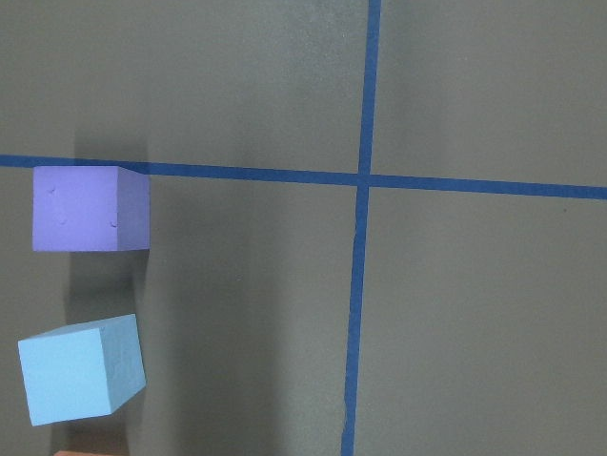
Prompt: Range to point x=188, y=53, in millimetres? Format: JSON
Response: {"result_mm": 370}

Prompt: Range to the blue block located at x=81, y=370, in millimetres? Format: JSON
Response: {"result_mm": 304}

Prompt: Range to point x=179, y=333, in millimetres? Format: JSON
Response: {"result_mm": 365}

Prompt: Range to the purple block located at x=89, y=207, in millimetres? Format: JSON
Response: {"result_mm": 309}

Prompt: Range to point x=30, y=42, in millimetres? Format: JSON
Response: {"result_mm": 375}

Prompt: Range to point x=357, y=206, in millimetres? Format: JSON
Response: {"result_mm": 363}

